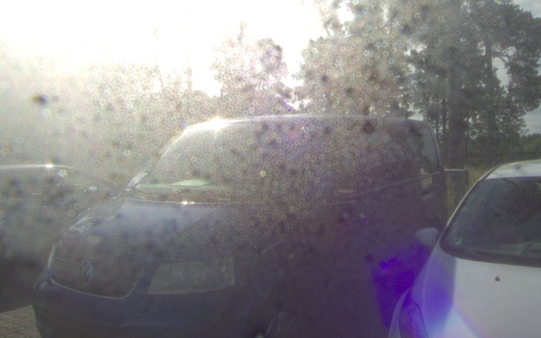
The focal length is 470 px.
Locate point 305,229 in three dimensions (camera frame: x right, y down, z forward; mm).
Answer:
(249, 406, 3300)

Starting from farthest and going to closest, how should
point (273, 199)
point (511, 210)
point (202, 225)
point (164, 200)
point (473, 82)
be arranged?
1. point (473, 82)
2. point (511, 210)
3. point (164, 200)
4. point (273, 199)
5. point (202, 225)

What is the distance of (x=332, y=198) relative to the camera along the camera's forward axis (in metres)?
3.37

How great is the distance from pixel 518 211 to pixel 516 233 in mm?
780

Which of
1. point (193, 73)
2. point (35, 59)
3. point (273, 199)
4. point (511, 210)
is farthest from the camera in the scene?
point (193, 73)

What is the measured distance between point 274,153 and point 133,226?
2.15m

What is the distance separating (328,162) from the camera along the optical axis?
14.4ft

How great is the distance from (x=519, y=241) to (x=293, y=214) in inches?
79.1

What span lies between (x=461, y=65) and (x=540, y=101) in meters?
32.3

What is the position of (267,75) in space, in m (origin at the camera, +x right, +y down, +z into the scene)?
(-0.23, -11.39, 60.20)

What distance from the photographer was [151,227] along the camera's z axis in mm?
3039

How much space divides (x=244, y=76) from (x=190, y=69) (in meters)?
29.3

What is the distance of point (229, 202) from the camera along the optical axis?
3.19 meters

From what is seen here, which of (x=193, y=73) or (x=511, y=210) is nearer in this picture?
(x=511, y=210)

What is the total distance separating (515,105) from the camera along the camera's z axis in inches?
1588

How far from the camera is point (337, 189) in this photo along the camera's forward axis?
3.30 meters

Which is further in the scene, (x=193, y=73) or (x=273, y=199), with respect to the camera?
(x=193, y=73)

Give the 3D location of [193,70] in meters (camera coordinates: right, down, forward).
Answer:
(-5.45, -6.88, 34.97)

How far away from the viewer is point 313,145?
3739 mm

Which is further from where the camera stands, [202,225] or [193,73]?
[193,73]

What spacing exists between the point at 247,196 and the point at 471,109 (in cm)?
5628

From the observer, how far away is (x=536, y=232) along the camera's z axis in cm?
369

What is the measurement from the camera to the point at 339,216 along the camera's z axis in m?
3.71
